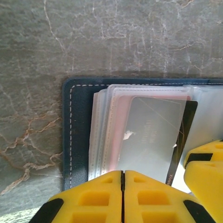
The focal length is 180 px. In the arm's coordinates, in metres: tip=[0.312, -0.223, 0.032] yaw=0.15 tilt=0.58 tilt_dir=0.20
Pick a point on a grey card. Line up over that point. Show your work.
Grey card: at (148, 135)
Spot straight below the gripper: (110, 165)
Offset right in the image ≈ 0.025 m
Offset up in the image ≈ 0.012 m
Image right, in the arm's axes = (cos(yaw), sin(yaw)) = (cos(0.15), sin(0.15)) = (0.989, 0.149)
Image up, in the arm's axes = (-sin(yaw), cos(yaw)) = (-0.149, 0.989)
Move = offset right × image right + offset up × image up = 0.025 × (0.989, 0.149) + 0.012 × (-0.149, 0.989) = (0.023, 0.016) m
Target = tip + move = (0.312, -0.223) + (0.023, 0.016) = (0.335, -0.207) m
Distance to move = √(0.023² + 0.016²) = 0.028 m
Already lined up (within 0.02 m)? 0.028 ≥ 0.02, so no
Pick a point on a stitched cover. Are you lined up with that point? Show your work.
Stitched cover: at (78, 126)
Spot straight below the gripper: (110, 165)
Offset right in the image ≈ -0.013 m
Offset up in the image ≈ 0.026 m
Image right, in the arm's axes = (cos(yaw), sin(yaw)) = (cos(0.15), sin(0.15)) = (0.989, 0.149)
Image up, in the arm's axes = (-sin(yaw), cos(yaw)) = (-0.149, 0.989)
Move = offset right × image right + offset up × image up = -0.013 × (0.989, 0.149) + 0.026 × (-0.149, 0.989) = (-0.017, 0.024) m
Target = tip + move = (0.312, -0.223) + (-0.017, 0.024) = (0.295, -0.199) m
Distance to move = √((-0.017)² + 0.024²) = 0.029 m
Lined up (within 0.02 m)? 0.029 ≥ 0.02, so no
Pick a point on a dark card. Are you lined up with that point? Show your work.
Dark card: at (185, 135)
Spot straight below the gripper: (110, 165)
Offset right in the image ≈ 0.057 m
Offset up in the image ≈ 0.003 m
Image right, in the arm's axes = (cos(yaw), sin(yaw)) = (cos(0.15), sin(0.15)) = (0.989, 0.149)
Image up, in the arm's axes = (-sin(yaw), cos(yaw)) = (-0.149, 0.989)
Move = offset right × image right + offset up × image up = 0.057 × (0.989, 0.149) + 0.003 × (-0.149, 0.989) = (0.056, 0.011) m
Target = tip + move = (0.312, -0.223) + (0.056, 0.011) = (0.368, -0.212) m
Distance to move = √(0.056² + 0.011²) = 0.057 m
Lined up (within 0.02 m)? 0.057 ≥ 0.02, so no
